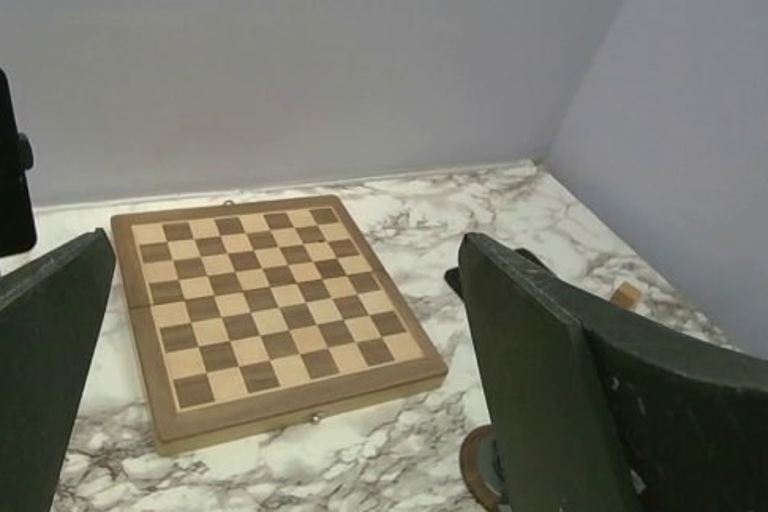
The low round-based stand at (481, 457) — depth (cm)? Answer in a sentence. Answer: The z-distance from the camera to the low round-based stand at (481, 457) is 55.9 cm.
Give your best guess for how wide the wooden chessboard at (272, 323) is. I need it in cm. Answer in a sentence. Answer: The true width of the wooden chessboard at (272, 323) is 28.7 cm.
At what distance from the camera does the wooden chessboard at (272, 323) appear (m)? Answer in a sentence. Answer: The range from the camera to the wooden chessboard at (272, 323) is 0.622 m.
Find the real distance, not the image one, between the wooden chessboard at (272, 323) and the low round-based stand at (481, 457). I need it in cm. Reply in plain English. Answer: Straight-line distance, the wooden chessboard at (272, 323) to the low round-based stand at (481, 457): 23.0 cm.
